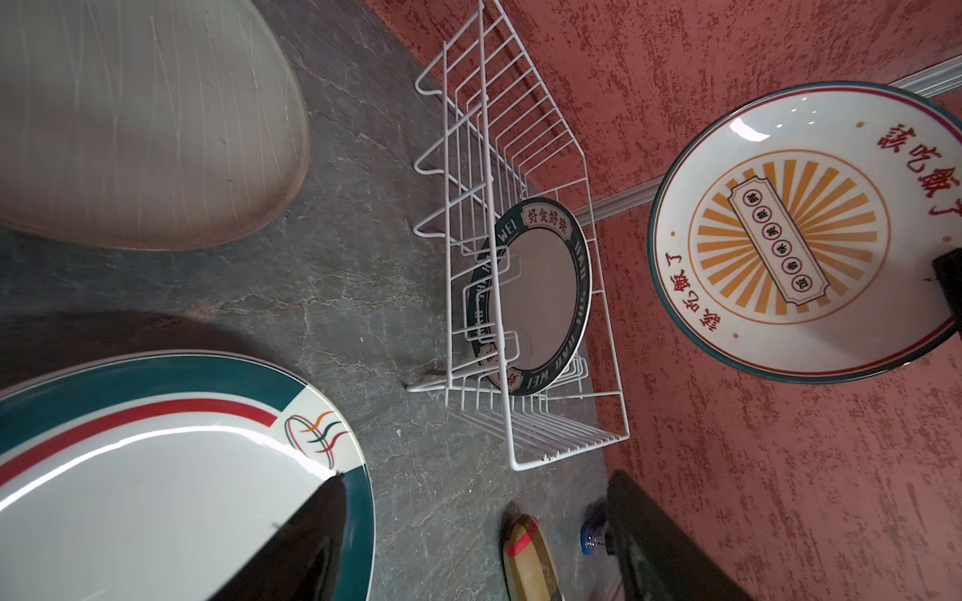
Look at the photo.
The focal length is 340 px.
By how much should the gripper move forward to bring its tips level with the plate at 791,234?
About 0.192 m.
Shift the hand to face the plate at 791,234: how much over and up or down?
Right: 0.244 m; up: 0.011 m.
